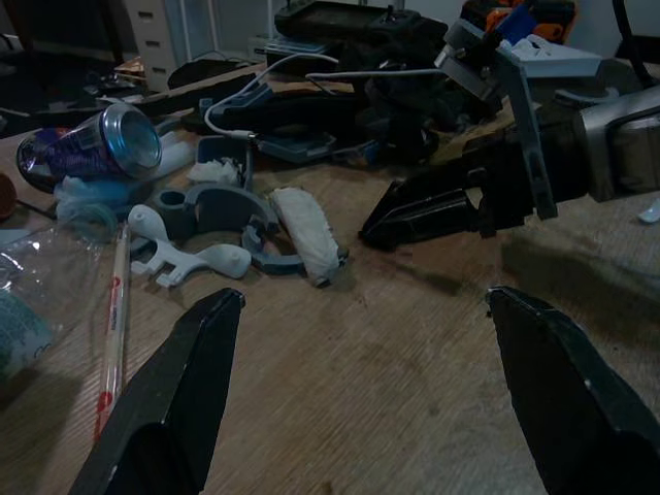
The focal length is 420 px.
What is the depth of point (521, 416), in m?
0.089
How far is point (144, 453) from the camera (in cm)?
6.3
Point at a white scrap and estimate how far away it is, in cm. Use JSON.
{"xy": [296, 206], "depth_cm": 30.6}
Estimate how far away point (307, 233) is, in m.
0.292
